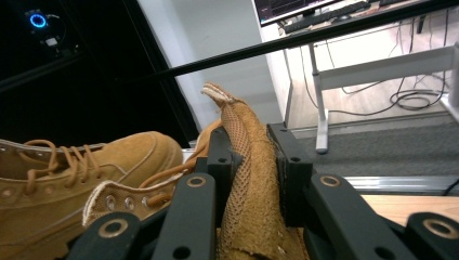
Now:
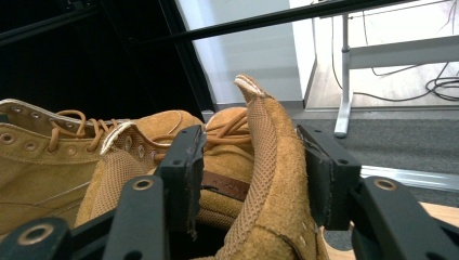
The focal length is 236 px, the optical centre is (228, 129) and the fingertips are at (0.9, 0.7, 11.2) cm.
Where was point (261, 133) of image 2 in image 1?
[234, 141]
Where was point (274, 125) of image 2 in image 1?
[246, 129]
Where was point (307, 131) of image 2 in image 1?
[273, 131]
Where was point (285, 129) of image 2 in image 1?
[257, 133]
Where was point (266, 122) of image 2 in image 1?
[239, 128]
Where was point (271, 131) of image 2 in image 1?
[244, 137]
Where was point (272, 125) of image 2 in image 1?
[244, 129]
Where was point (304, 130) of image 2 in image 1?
[271, 130]
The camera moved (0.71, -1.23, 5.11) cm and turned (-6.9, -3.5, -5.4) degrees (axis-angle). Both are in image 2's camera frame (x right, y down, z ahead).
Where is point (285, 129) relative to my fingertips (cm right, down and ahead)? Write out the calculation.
In image 1: (257, 133)
Lens distortion: small
Corrected for the turn = (257, 133) rotated by (6.9, 3.5, 5.4) degrees = (273, 108)
Disparity in y = 108 − 129 = -21 px
Pixels from centre = 108 − 129 = -21 px
Depth = (focal length × move down − pixels from centre × move ahead) / disparity = (236 × (-1.23) − (-21) × 5.11) / (-21) = (-290.28 − (-107.31)) / (-21) = -182.97 / (-21) = 8.7 cm
Right of the camera = (x − centre x) × depth / focal length = (285 − 228) × 8.7 / 236 = 2.1 cm
Down from the camera = (y − centre y) × depth / focal length = (129 − 129) × 8.7 / 236 = 0.0 cm
From the fingertips = (right, down, depth) − fingertips = (2.1, 0.0, 8.7) − (0.9, 0.7, 11.2) = (1.2, -0.7, -2.5) cm
Would the fingertips close on that exact spot? maybe
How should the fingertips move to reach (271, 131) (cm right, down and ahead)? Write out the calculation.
In image 1: (244, 137)
Lens distortion: small
Corrected for the turn = (244, 137) rotated by (6.9, 3.5, 5.4) degrees = (259, 111)
Disparity in y = 111 − 131 = -20 px
Pixels from centre = 111 − 129 = -18 px
Depth = (focal length × move down − pixels from centre × move ahead) / disparity = (236 × (-1.23) − (-18) × 5.11) / (-20) = (-290.28 − (-91.98)) / (-20) = -198.3 / (-20) = 9.9 cm
Right of the camera = (x − centre x) × depth / focal length = (271 − 228) × 9.9 / 236 = 1.8 cm
Down from the camera = (y − centre y) × depth / focal length = (131 − 129) × 9.9 / 236 = 0.1 cm
From the fingertips = (right, down, depth) − fingertips = (1.8, 0.1, 9.9) − (0.9, 0.7, 11.2) = (0.9, -0.6, -1.3) cm
Would the fingertips close on that exact spot? yes
